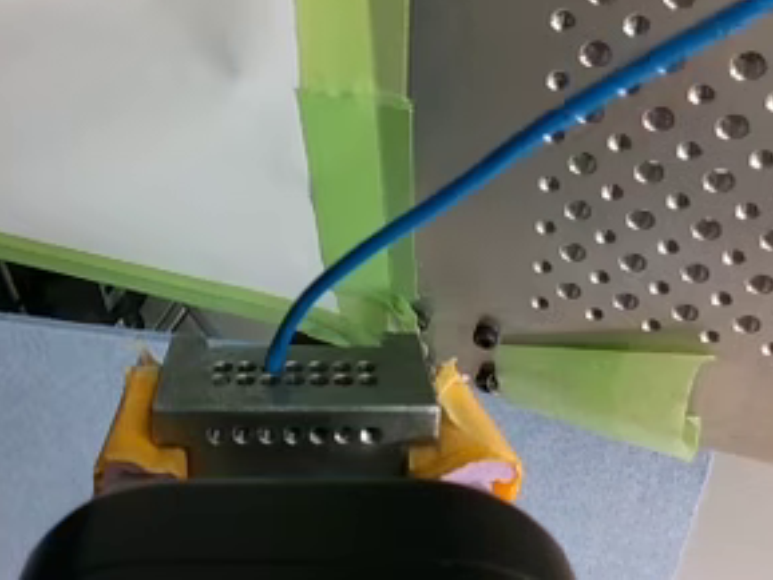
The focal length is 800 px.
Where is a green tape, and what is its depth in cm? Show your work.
Location: (616, 391)
Edges: (498, 386), (687, 406)
Apparent span = √((687 − 498)² + (406 − 386)²) = 190 px
Physical span ≈ 7.6 cm
Depth = focal length × physical span ÷ apparent span = 800 × 7.6 ÷ 190 = 32.0 cm
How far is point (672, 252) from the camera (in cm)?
28.1
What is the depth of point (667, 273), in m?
0.29
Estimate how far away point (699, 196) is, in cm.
26.1
